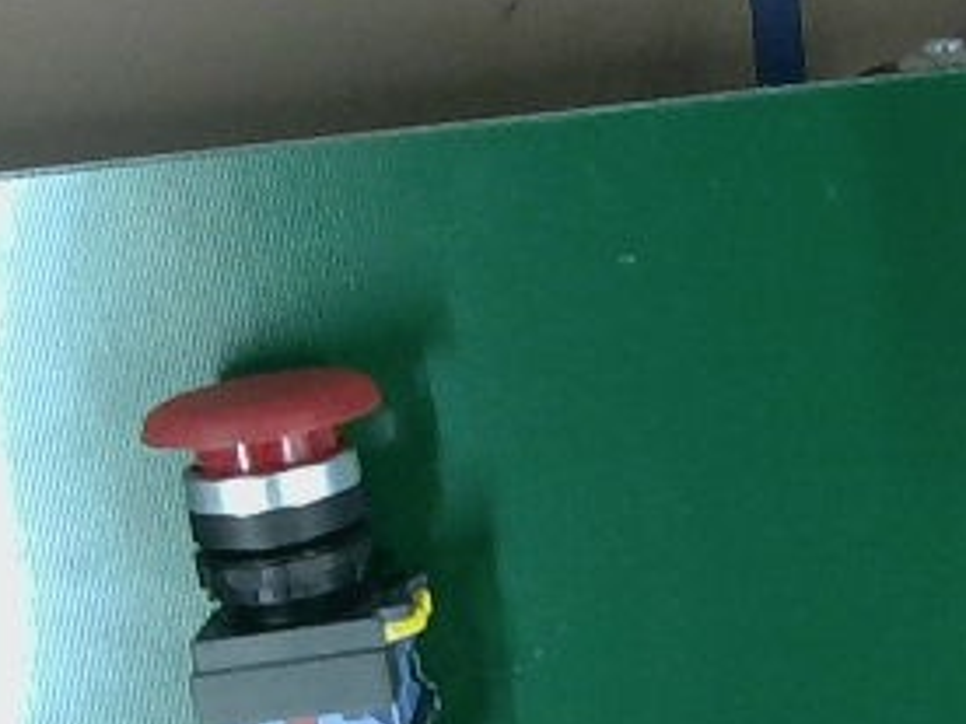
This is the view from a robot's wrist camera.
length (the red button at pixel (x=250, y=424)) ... 0.04 m.
